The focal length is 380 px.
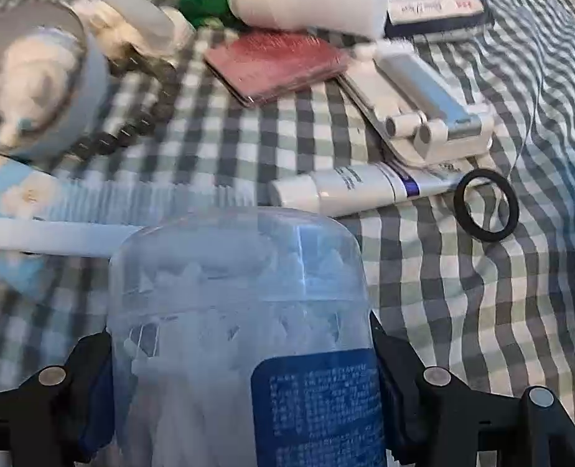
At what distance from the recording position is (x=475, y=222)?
0.525 ft

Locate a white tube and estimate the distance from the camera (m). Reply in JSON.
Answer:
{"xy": [370, 183], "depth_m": 0.163}

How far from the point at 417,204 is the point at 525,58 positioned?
8.00 inches

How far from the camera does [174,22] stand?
206mm

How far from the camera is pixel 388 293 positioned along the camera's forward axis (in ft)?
0.48

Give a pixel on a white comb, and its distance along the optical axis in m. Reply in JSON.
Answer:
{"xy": [9, 239], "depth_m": 0.127}

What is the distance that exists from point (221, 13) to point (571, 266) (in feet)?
0.87

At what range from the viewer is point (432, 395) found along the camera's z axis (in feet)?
0.26

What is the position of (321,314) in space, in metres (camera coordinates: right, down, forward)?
(0.008, 0.018, 0.085)

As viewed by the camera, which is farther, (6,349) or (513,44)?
(513,44)

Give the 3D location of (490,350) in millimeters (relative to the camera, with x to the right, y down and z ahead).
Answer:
(84, 49, 138)

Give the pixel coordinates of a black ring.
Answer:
(485, 208)

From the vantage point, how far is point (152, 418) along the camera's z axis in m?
0.07

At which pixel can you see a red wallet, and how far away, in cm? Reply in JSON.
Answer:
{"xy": [277, 68], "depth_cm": 19.7}

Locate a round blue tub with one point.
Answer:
[34, 89]

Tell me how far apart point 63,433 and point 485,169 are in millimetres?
195

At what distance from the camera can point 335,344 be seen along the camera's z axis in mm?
83

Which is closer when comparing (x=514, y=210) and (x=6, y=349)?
(x=6, y=349)

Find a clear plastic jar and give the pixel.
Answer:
(239, 339)

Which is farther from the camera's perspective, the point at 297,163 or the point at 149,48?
the point at 149,48

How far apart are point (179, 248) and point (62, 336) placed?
0.08 metres

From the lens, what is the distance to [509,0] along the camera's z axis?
0.30 meters

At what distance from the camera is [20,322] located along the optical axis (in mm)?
126
